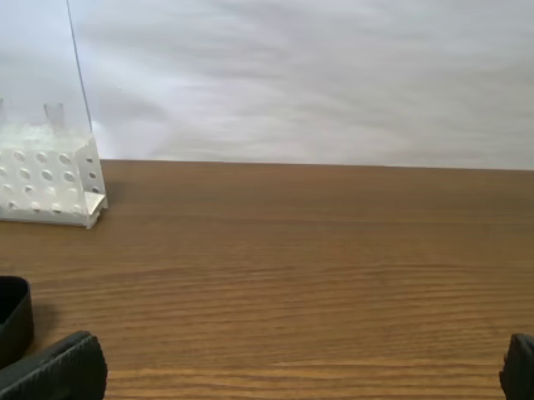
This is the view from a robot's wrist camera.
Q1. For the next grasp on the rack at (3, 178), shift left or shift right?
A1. Left.

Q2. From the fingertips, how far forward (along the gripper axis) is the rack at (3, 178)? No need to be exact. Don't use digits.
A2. Twenty-nine centimetres.

